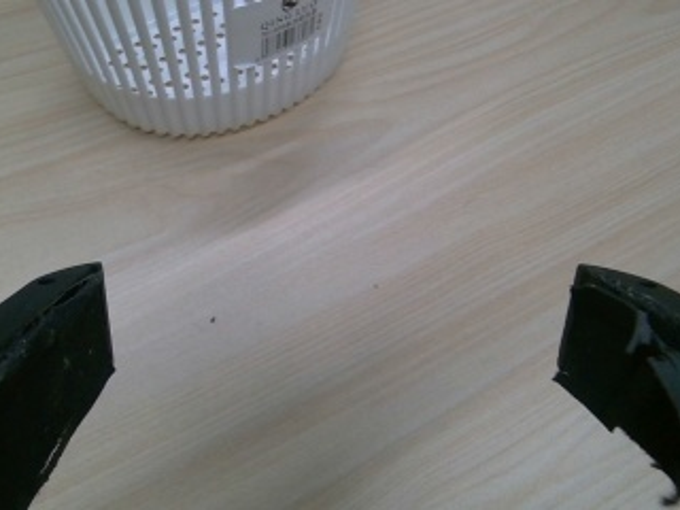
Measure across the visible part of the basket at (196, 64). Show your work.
Real span ≈ 12.3 cm
Edge pixels: (77, 68), (334, 68)
Span in pixels = 334 - 77 = 257 px
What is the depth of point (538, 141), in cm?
24.4
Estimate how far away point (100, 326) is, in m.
0.086
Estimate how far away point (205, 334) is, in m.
0.190
